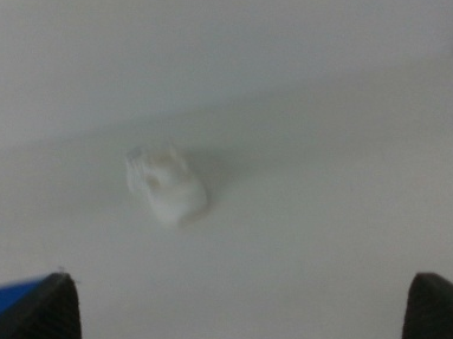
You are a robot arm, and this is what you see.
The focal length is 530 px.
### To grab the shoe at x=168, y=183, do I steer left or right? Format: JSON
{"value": "left"}

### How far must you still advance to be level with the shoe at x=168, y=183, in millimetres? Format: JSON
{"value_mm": 325}

